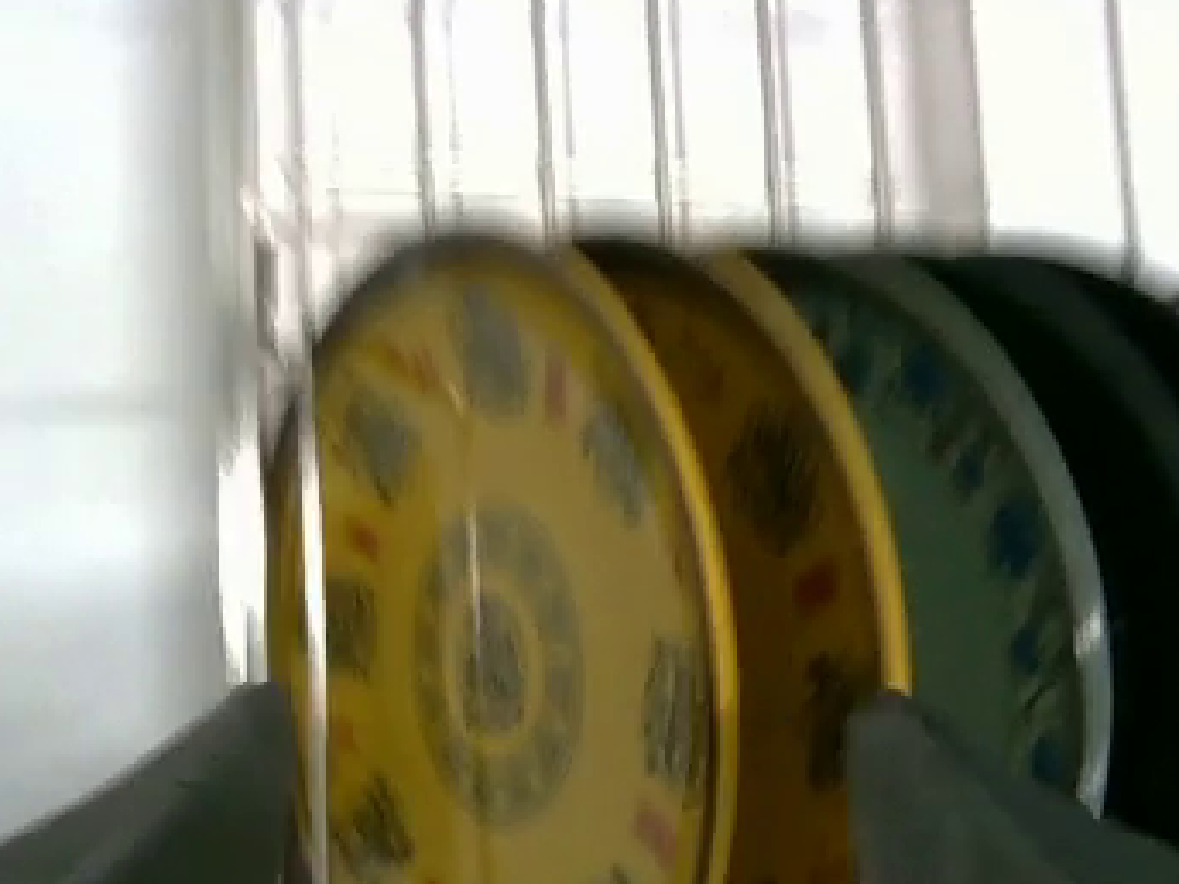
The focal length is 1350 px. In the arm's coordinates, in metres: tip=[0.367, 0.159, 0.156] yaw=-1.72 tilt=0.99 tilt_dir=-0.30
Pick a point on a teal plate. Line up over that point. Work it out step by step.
Teal plate: pixel (971, 471)
Going straight down, the gripper lands at: (467, 704)
Gap right in the image: about 0.070 m
Gap up in the image: about 0.035 m
Image right, in the arm's axes = (cos(yaw), sin(yaw)) = (cos(-1.72), sin(-1.72)) = (-0.149, -0.989)
Image up, in the arm's axes = (-sin(yaw), cos(yaw)) = (0.989, -0.149)
Move = gap right * image right + gap up * image up = 0.070 * (-0.149, -0.989) + 0.035 * (0.989, -0.149) = (0.024, -0.074) m
Target = tip + move = (0.367, 0.159) + (0.024, -0.074) = (0.391, 0.085) m
Length of the move = sqrt(0.024^2 + (-0.074)^2) = 0.078 m
Already lined up (within 0.02 m)? 0.078 >= 0.02, so no
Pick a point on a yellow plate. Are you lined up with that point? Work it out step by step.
Yellow plate: pixel (529, 666)
Going straight down, the gripper lands at: (467, 704)
Gap right in the image: about 0.008 m
Gap up in the image: about 0.006 m
Image right, in the arm's axes = (cos(yaw), sin(yaw)) = (cos(-1.72), sin(-1.72)) = (-0.149, -0.989)
Image up, in the arm's axes = (-sin(yaw), cos(yaw)) = (0.989, -0.149)
Move = gap right * image right + gap up * image up = 0.008 * (-0.149, -0.989) + 0.006 * (0.989, -0.149) = (0.005, -0.009) m
Target = tip + move = (0.367, 0.159) + (0.005, -0.009) = (0.372, 0.150) m
Length of the move = sqrt(0.005^2 + (-0.009)^2) = 0.010 m
Lined up (within 0.02 m)? 0.010 < 0.02, so yes
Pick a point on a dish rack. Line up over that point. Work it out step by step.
Dish rack: pixel (430, 39)
Going straight down, the gripper lands at: (467, 704)
Gap right in the image: about 0.001 m
Gap up in the image: about 0.156 m
Image right, in the arm's axes = (cos(yaw), sin(yaw)) = (cos(-1.72), sin(-1.72)) = (-0.149, -0.989)
Image up, in the arm's axes = (-sin(yaw), cos(yaw)) = (0.989, -0.149)
Move = gap right * image right + gap up * image up = 0.001 * (-0.149, -0.989) + 0.156 * (0.989, -0.149) = (0.154, -0.024) m
Target = tip + move = (0.367, 0.159) + (0.154, -0.024) = (0.521, 0.135) m
Length of the move = sqrt(0.154^2 + (-0.024)^2) = 0.156 m
Already lined up (within 0.02 m)? 0.156 >= 0.02, so no
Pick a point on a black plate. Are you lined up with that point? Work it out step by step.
Black plate: pixel (1177, 597)
Going straight down, the gripper lands at: (467, 704)
Gap right in the image: about 0.093 m
Gap up in the image: about 0.015 m
Image right, in the arm's axes = (cos(yaw), sin(yaw)) = (cos(-1.72), sin(-1.72)) = (-0.149, -0.989)
Image up, in the arm's axes = (-sin(yaw), cos(yaw)) = (0.989, -0.149)
Move = gap right * image right + gap up * image up = 0.093 * (-0.149, -0.989) + 0.015 * (0.989, -0.149) = (0.001, -0.094) m
Target = tip + move = (0.367, 0.159) + (0.001, -0.094) = (0.368, 0.065) m
Length of the move = sqrt(0.001^2 + (-0.094)^2) = 0.094 m
Lined up (within 0.02 m)? 0.094 >= 0.02, so no
